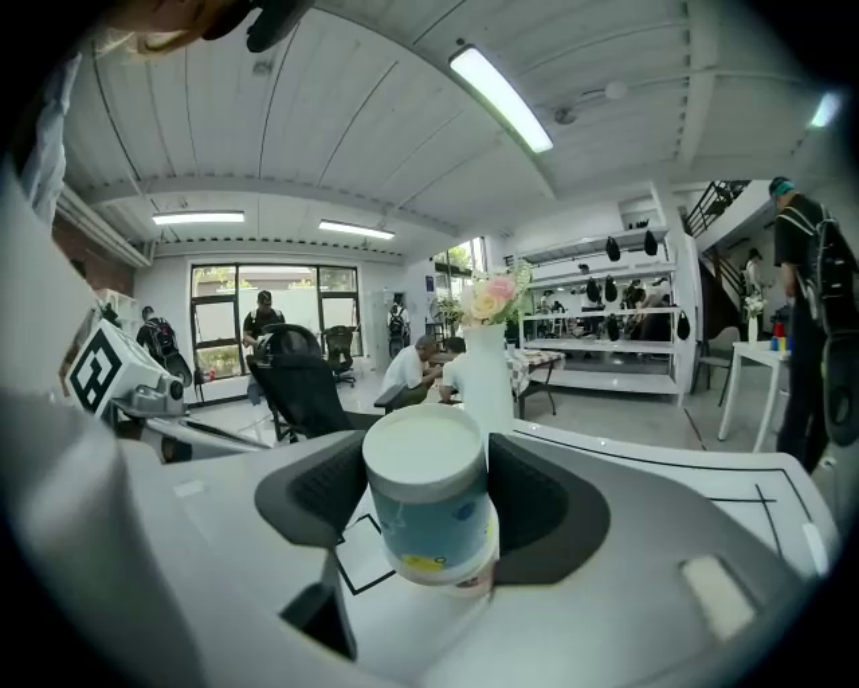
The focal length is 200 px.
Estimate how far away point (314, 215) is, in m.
2.66
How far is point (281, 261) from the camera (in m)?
3.49
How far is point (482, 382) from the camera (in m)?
0.33
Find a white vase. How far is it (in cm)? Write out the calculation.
Position in the image: (487, 398)
Edge pixels: (465, 390), (509, 386)
Span in the image = sqrt((509 - 465)**2 + (390 - 386)**2) = 44 px
Actual span ~ 7.7 cm
Depth = focal length * actual span / span in the image = 200 * 7.7 / 44 = 35.0 cm
